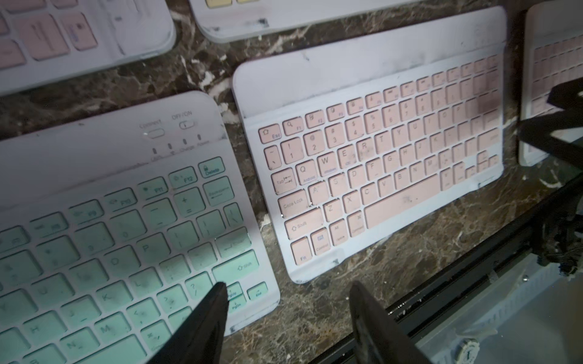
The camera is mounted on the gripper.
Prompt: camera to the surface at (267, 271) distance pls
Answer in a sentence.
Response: I'd estimate 6.0 inches.

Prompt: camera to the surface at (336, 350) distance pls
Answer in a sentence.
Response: I'd estimate 7.5 inches.

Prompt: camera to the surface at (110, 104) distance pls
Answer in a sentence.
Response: I'd estimate 4.2 inches.

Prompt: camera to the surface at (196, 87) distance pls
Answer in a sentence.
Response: I'd estimate 4.7 inches.

